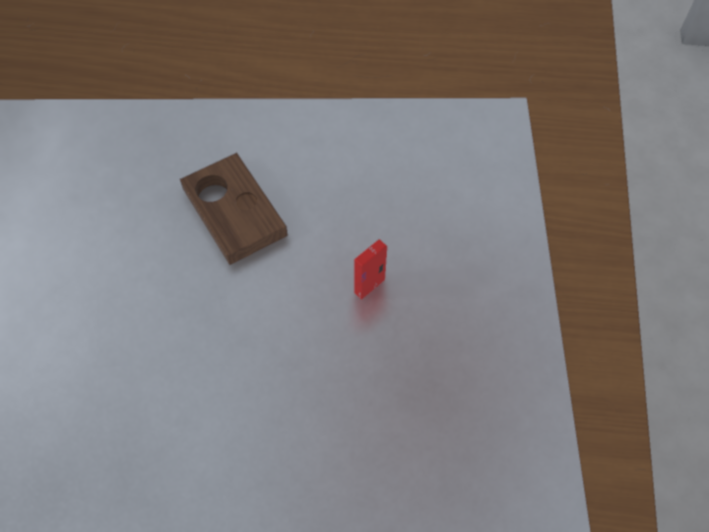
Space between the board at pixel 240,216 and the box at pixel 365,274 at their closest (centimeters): 8 centimetres
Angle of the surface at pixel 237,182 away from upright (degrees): 90°
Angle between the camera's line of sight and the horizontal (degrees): 60°
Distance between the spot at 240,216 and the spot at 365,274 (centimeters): 13 centimetres
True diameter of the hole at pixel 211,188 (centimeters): 3 centimetres
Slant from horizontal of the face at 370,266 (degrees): 89°
